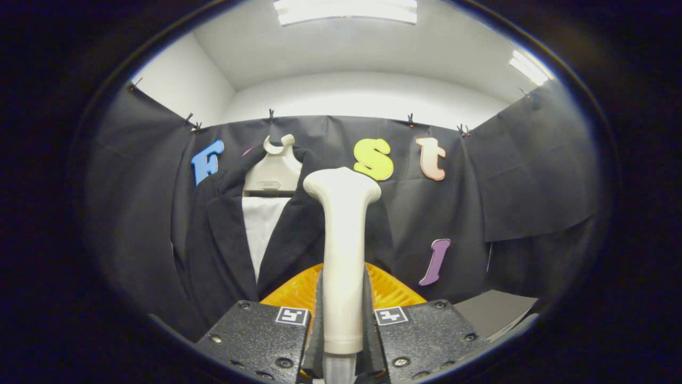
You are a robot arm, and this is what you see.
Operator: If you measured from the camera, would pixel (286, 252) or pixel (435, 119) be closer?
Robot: Pixel (286, 252)
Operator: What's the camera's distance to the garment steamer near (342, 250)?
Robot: Approximately 11.5cm
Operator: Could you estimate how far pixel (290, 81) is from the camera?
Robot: Approximately 137.8cm
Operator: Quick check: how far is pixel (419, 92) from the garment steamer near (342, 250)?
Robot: Approximately 158.6cm
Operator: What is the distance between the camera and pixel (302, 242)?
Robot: Approximately 24.2cm
